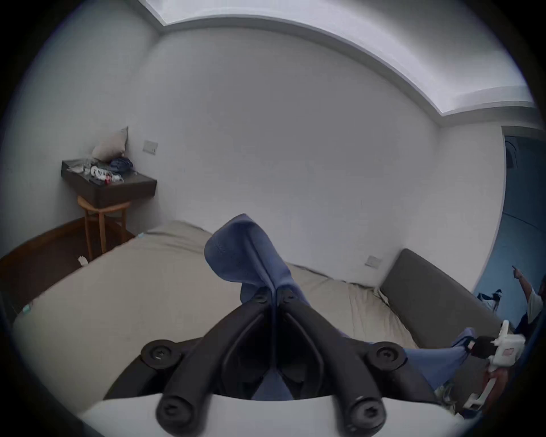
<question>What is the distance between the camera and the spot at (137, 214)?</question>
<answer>1179 millimetres</answer>
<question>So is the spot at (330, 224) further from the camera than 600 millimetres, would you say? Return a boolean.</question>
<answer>True</answer>
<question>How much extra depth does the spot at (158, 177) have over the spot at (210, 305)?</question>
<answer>505 millimetres</answer>
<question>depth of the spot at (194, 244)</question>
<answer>959 millimetres</answer>
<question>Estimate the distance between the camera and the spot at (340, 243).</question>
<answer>1214 millimetres</answer>
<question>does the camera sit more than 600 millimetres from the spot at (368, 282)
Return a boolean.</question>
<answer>True</answer>
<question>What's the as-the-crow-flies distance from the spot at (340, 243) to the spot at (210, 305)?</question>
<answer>1029 millimetres</answer>
